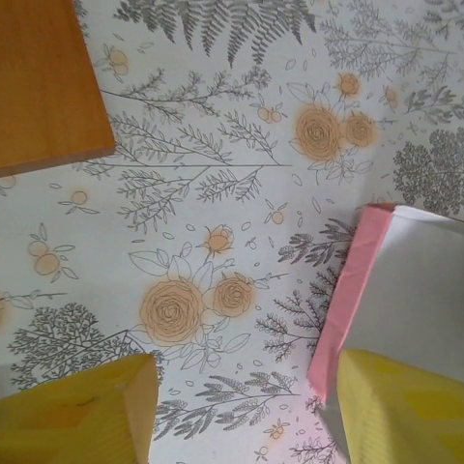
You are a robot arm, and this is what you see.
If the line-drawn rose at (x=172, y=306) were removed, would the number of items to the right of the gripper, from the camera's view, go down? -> No
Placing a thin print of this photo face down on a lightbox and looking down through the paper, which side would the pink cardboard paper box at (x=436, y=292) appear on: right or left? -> Left
